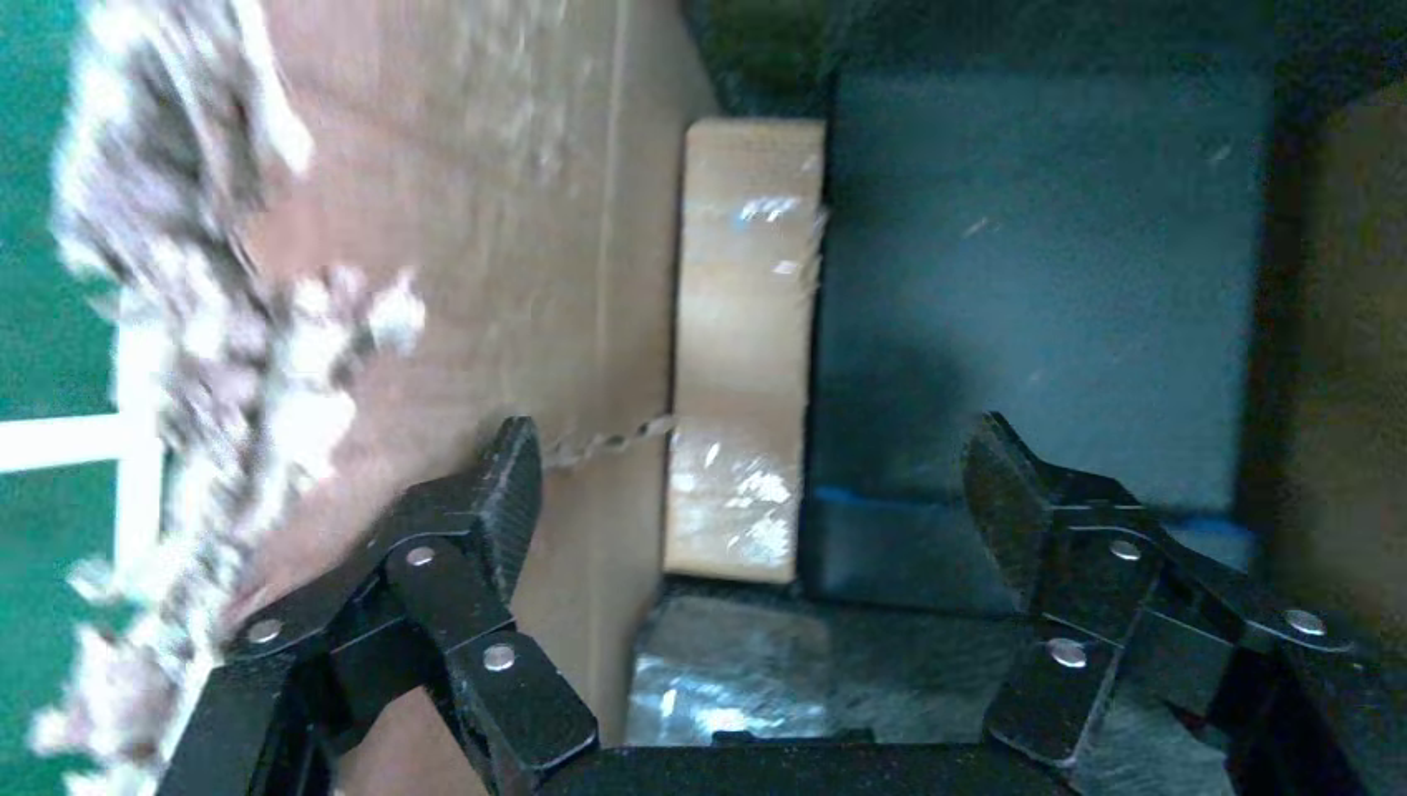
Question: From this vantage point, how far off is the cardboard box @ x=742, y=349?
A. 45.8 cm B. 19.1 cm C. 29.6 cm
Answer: C.

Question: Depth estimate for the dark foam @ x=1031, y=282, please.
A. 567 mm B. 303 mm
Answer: B.

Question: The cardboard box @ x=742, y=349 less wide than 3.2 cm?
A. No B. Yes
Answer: A.

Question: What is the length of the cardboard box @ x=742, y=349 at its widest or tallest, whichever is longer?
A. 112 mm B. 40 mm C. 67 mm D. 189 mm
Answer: D.

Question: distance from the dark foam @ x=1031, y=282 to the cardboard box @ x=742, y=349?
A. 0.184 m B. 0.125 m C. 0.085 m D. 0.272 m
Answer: B.

